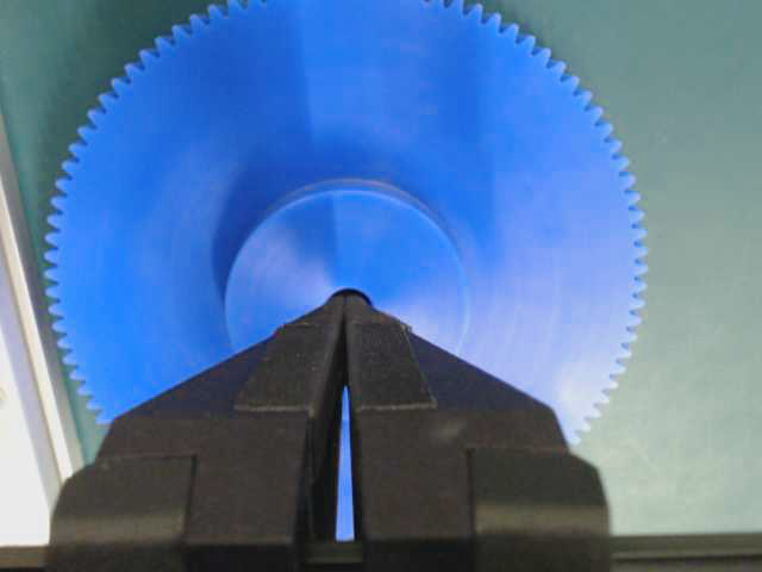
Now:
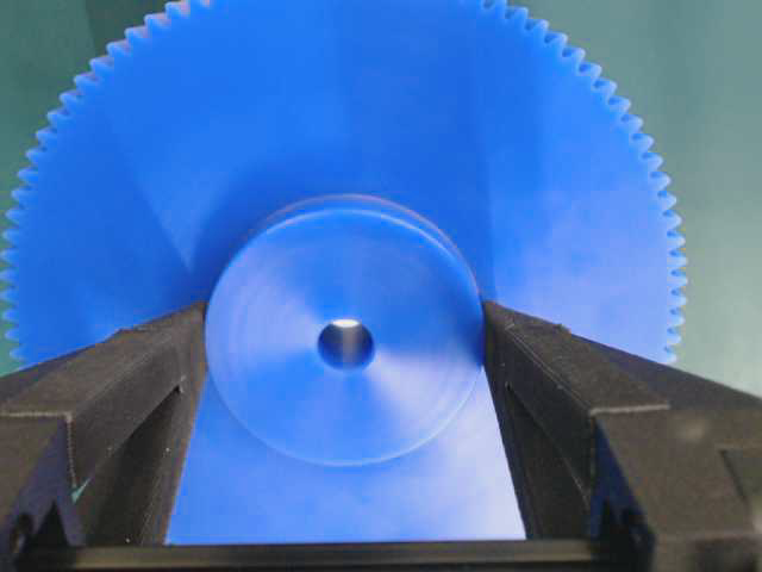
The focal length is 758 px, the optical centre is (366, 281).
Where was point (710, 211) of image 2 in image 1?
out of view
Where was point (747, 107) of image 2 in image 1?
out of view
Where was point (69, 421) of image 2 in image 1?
on the gripper
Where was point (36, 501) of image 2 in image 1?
on the gripper
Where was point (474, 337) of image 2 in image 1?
moved
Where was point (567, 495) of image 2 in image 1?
on the gripper
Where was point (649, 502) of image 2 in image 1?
on the gripper
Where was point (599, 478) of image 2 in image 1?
on the gripper
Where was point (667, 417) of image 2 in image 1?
on the gripper
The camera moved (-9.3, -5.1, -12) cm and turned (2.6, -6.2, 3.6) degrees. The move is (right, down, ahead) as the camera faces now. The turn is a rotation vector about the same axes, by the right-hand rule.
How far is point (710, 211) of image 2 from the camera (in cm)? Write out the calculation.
Match in image 1: out of view, so can't triangulate
Depth ≈ 31.0 cm
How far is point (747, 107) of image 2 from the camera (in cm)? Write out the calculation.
Match in image 1: out of view, so can't triangulate
Depth ≈ 29.9 cm
